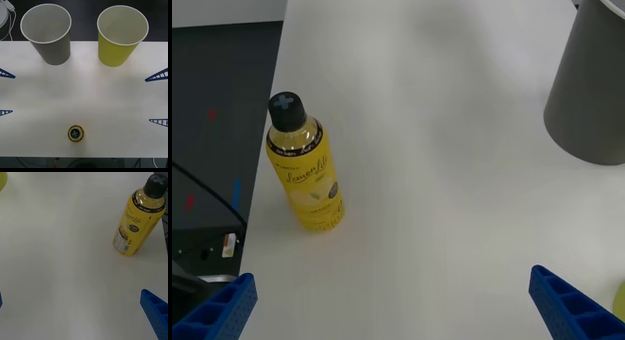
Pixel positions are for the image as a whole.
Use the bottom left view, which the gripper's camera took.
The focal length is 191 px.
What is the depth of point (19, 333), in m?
0.369
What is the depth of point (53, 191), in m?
0.540
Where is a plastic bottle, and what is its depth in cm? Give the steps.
Pixel: (139, 225)
Opposite edges: (126, 203), (156, 224)
Size in pixels = sqrt((156 - 126)^2 + (224 - 203)^2) = 37 px
Real size ≈ 6.3 cm
Distance = focal length * real size / size in pixels = 191 * 6.3 / 37 = 32.5 cm
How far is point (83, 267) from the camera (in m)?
0.431
